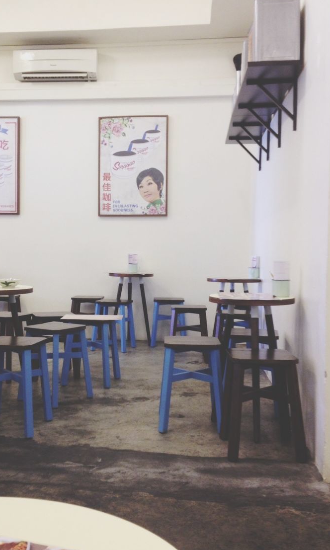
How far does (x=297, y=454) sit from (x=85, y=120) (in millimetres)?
4830

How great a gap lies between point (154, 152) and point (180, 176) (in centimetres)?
43

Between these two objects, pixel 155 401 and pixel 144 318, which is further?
pixel 144 318

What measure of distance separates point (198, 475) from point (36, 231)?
4.51 m

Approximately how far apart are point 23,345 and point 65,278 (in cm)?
337

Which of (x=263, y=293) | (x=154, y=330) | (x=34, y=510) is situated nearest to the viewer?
(x=34, y=510)

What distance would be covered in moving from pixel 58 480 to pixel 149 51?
17.0ft

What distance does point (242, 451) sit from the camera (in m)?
2.61

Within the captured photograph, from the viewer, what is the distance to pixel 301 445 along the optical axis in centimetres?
248

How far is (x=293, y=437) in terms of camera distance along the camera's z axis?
2.57 m

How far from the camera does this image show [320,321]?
94.8 inches

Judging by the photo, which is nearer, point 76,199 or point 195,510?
point 195,510

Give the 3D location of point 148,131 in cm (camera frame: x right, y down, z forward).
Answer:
(-19, -171, 599)

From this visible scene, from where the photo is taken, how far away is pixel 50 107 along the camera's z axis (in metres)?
6.14

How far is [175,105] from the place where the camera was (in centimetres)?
596

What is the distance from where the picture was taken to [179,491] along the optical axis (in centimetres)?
216

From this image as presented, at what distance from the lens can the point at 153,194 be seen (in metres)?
6.02

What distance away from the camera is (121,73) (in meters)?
6.02

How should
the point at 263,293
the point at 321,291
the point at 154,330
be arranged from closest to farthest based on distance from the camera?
the point at 321,291
the point at 263,293
the point at 154,330

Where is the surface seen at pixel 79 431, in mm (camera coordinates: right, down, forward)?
(-488, 895, 2928)

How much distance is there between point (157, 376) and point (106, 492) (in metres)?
2.13

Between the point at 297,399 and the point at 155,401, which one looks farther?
the point at 155,401

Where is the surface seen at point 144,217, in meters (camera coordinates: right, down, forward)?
(-0.25, -0.69, 6.06)
